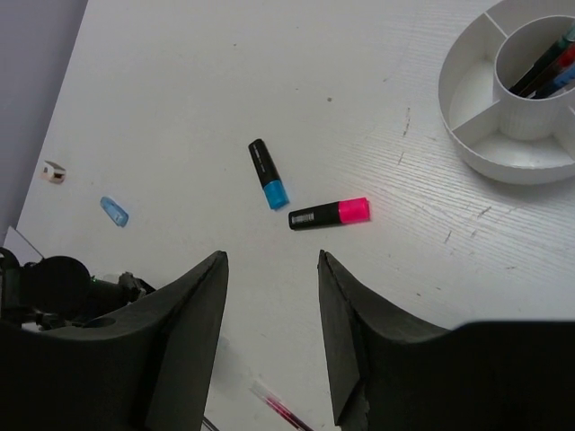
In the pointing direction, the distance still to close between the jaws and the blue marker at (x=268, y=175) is twenty-seven centimetres.
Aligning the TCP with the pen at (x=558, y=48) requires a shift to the right.
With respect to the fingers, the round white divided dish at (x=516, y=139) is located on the right.
